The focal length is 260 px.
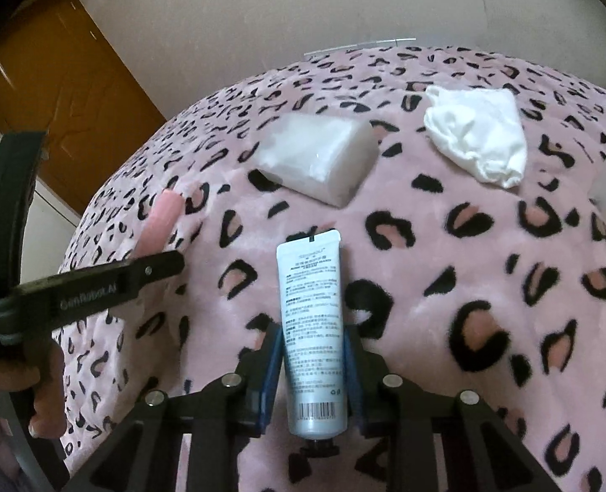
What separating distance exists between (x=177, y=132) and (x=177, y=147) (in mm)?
136

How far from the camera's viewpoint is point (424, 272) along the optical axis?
5.30 inches

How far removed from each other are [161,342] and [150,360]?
1.8cm

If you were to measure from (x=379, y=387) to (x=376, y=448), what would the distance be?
5.7 centimetres

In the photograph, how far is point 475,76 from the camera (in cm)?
24.7

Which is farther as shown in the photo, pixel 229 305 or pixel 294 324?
pixel 229 305

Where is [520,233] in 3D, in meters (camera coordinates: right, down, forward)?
(0.133, -0.010, 0.118)

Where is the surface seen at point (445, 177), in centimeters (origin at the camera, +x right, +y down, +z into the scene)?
(10.1, -5.0, 16.0)

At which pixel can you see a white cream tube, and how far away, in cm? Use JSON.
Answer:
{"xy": [312, 329], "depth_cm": 10.5}

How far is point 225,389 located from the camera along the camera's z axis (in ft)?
0.229

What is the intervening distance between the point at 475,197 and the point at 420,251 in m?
0.060

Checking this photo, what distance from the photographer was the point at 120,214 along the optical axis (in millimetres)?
323

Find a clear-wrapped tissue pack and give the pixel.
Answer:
(316, 162)

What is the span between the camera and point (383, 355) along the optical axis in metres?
0.119

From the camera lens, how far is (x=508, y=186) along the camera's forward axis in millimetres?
129

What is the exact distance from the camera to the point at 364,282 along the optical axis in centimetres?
14.4

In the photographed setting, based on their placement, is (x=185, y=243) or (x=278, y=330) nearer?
(x=278, y=330)

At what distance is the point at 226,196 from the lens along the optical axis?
0.764 ft

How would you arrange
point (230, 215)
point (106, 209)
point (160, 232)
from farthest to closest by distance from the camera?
1. point (106, 209)
2. point (230, 215)
3. point (160, 232)
